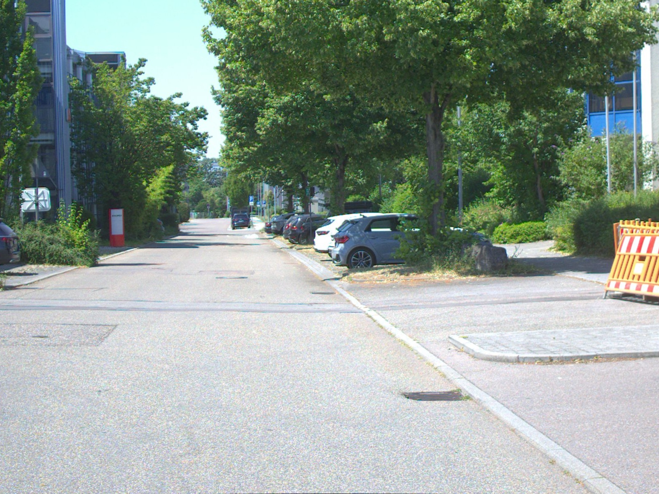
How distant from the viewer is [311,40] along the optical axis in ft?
95.2

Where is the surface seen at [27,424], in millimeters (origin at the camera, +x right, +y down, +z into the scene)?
(-2253, 1312, 10512)

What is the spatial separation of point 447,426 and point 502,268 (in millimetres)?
19540

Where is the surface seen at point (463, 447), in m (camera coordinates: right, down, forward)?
(0.90, 1.33, 9.47)

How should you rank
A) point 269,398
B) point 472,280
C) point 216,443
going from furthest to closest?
point 472,280 > point 269,398 > point 216,443

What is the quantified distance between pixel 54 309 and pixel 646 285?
940 cm

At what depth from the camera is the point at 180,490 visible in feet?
26.2

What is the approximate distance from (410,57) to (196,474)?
2029 centimetres

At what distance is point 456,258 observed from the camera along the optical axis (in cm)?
3065

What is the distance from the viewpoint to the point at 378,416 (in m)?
11.0

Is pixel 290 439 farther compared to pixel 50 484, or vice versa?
pixel 290 439

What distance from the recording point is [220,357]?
50.3 feet

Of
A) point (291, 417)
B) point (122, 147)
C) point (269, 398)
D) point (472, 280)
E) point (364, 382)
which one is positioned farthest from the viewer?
point (122, 147)

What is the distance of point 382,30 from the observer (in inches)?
1116

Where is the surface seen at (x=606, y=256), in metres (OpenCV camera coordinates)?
(6.97, 0.23, 35.57)

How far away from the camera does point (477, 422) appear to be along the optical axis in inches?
419

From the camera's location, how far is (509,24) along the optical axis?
27.6m

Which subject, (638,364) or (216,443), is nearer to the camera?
(216,443)

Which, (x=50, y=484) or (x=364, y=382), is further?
(x=364, y=382)

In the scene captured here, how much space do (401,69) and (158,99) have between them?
134 ft

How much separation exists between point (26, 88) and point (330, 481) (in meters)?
35.4

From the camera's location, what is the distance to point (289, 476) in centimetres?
844

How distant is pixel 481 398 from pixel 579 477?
3.63 m
